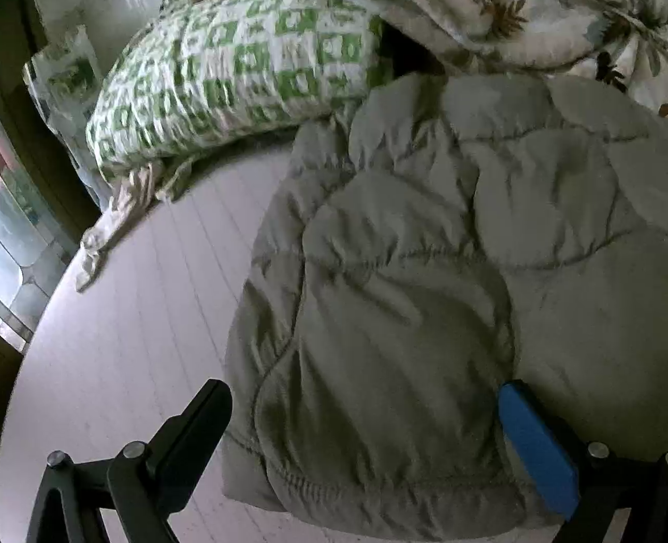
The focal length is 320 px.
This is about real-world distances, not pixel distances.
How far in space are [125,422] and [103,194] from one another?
0.69m

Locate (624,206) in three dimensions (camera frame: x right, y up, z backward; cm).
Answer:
(14.3, 3.6, -10.6)

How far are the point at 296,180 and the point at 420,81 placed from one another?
0.12 m

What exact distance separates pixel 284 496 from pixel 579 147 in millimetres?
237

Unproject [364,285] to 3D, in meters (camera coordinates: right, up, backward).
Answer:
(0.013, -0.006, -0.138)

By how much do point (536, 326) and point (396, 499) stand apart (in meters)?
0.08

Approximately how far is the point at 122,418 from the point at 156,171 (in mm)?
352

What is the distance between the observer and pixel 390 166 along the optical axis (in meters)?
0.20

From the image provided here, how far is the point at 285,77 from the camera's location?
0.962ft

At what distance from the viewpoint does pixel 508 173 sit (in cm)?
14.3

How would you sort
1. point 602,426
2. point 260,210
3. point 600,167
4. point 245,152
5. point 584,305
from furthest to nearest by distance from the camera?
1. point 245,152
2. point 260,210
3. point 600,167
4. point 584,305
5. point 602,426

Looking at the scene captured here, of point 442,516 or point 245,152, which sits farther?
point 245,152

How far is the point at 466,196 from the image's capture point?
14.8cm

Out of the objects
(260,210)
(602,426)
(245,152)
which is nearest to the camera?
(602,426)

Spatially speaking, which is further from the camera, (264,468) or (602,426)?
(264,468)

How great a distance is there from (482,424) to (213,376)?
0.635 ft

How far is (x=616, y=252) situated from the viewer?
0.10 m

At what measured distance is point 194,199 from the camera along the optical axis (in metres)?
0.40

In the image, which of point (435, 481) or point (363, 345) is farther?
point (363, 345)

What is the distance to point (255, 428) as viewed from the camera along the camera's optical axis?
0.12m

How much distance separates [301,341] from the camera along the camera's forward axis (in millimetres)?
132

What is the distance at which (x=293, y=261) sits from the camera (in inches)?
6.56

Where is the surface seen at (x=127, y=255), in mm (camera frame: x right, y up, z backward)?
(-281, 26, -364)
